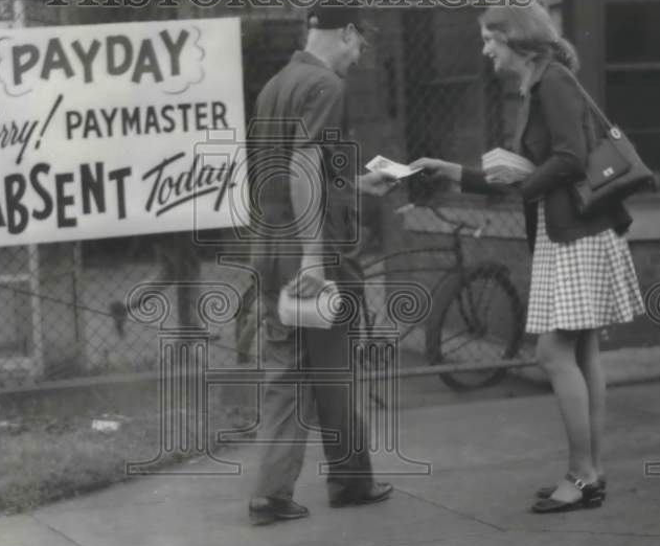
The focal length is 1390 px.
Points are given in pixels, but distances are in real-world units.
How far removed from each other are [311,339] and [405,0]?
2.50 metres

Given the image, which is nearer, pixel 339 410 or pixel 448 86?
pixel 339 410

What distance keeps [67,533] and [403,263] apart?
303 cm

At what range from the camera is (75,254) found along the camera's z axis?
703 centimetres

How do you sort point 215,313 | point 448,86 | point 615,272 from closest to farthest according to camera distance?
point 615,272, point 215,313, point 448,86

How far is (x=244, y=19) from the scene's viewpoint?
6.79 m

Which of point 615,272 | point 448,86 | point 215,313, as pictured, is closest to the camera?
point 615,272

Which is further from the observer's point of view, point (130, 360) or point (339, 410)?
point (130, 360)

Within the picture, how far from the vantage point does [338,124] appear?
5795 mm

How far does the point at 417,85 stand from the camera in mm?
8301

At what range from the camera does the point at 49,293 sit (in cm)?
718

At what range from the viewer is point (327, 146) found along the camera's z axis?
577cm

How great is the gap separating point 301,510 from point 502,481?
95cm

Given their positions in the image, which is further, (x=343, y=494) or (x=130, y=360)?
(x=130, y=360)

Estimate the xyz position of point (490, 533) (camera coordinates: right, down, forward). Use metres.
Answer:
(0.63, 1.03, 5.54)

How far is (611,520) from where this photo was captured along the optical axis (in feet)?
18.5

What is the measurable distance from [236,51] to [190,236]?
95 centimetres

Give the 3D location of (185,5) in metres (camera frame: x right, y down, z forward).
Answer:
(-0.69, -1.28, 6.57)

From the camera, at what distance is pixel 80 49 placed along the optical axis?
21.0ft

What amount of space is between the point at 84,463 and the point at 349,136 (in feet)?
6.44

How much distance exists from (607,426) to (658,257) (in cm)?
129

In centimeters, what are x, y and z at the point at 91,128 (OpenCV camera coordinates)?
(-113, -68, 649)

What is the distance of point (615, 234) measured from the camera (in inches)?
229
